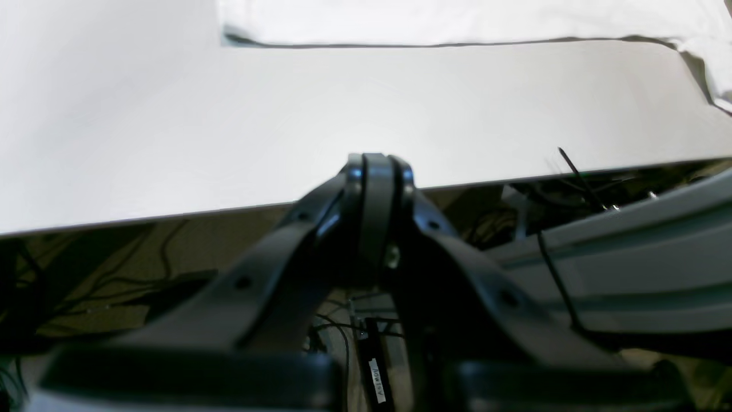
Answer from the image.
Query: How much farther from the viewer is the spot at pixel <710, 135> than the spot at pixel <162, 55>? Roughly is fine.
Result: 0.08 m
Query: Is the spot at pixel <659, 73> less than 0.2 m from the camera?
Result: no
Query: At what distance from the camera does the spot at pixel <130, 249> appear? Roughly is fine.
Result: 0.85 m
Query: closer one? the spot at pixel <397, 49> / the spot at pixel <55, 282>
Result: the spot at pixel <397, 49>
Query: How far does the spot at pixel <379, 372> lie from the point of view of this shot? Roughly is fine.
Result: 0.83 m
